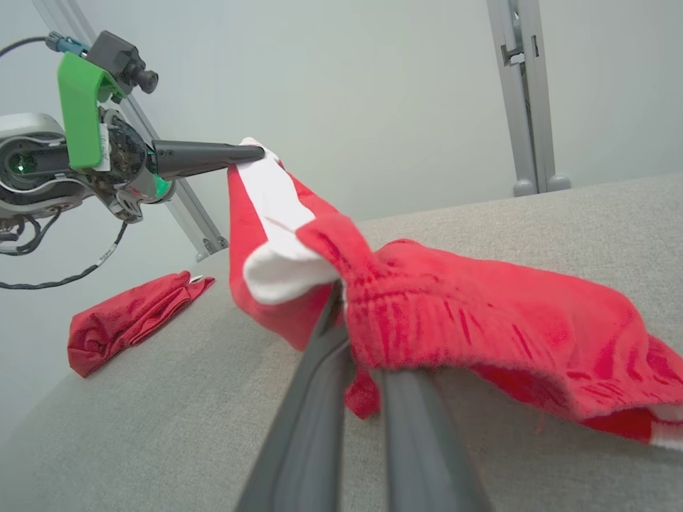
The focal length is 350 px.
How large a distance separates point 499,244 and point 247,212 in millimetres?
239

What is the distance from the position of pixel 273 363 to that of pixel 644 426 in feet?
0.88

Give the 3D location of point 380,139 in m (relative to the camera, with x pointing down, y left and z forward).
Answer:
(-0.269, -0.090, 0.811)

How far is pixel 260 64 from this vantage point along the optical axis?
82.7cm

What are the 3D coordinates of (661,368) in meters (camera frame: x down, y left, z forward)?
(0.057, -0.161, 0.168)

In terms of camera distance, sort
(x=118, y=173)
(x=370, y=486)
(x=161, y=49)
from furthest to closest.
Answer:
(x=161, y=49) > (x=118, y=173) > (x=370, y=486)

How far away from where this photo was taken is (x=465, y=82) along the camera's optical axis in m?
0.67

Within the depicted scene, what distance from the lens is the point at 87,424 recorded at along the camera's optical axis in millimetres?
381

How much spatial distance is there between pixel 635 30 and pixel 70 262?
1.21 meters

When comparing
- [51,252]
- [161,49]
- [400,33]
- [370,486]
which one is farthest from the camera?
[161,49]

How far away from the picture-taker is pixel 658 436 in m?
0.16

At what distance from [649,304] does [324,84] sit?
0.75 meters

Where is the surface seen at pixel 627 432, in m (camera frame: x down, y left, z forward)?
(0.089, -0.145, 0.170)

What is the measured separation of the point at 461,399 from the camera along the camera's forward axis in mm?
226

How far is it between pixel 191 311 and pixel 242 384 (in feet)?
0.71

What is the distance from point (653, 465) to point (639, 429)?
0.02m

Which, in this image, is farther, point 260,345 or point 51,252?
point 51,252

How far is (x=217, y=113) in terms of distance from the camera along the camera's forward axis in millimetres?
959

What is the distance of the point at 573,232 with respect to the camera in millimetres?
317

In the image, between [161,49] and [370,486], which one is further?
[161,49]

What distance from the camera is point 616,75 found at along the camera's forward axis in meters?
0.56

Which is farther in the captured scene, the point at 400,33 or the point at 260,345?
the point at 400,33

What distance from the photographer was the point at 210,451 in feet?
0.92
